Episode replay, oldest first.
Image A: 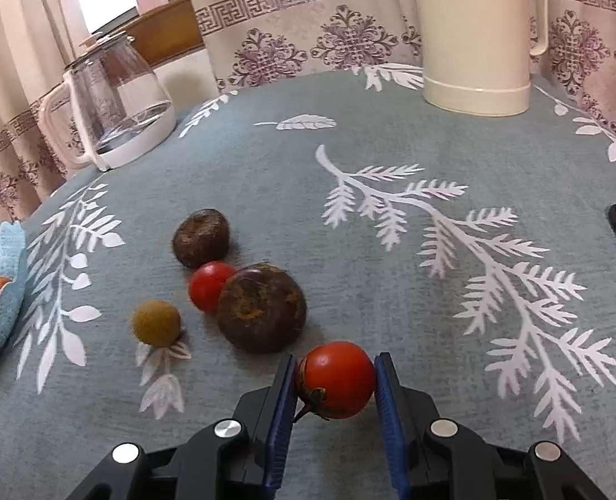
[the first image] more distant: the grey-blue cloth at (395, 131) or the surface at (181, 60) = surface at (181, 60)
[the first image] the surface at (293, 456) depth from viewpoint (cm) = 11.9
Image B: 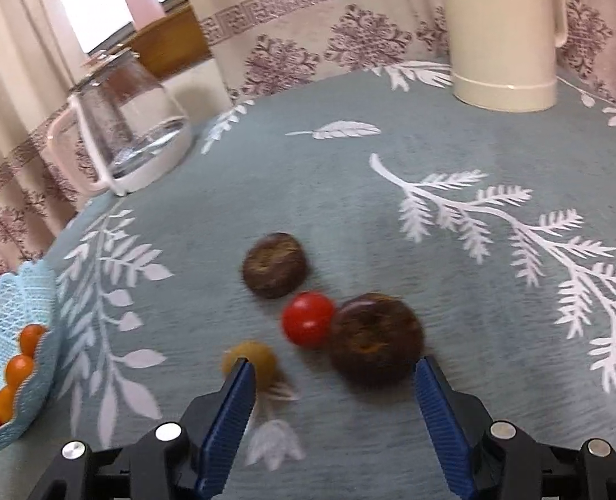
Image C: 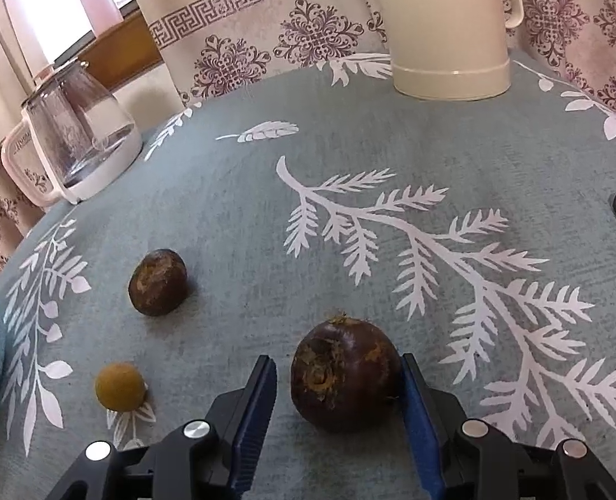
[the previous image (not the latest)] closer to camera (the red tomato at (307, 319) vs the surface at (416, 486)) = surface at (416, 486)
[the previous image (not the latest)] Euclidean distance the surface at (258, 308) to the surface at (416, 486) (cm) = 13.7
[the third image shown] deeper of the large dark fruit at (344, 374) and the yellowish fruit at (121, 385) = yellowish fruit
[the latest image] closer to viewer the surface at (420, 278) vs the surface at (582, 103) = surface at (420, 278)
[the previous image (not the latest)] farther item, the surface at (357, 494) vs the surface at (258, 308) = surface at (258, 308)
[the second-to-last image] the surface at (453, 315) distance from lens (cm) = 15.9
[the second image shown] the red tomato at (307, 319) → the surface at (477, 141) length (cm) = 21.5
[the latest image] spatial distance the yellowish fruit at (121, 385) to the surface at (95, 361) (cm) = 6.4
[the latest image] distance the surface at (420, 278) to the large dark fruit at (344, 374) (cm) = 6.8
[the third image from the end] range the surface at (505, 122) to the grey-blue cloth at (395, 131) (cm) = 11.2
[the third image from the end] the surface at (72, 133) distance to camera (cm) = 61.3
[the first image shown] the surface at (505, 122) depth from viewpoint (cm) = 27.8
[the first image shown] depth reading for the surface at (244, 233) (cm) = 23.5
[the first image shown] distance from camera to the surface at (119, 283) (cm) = 23.3
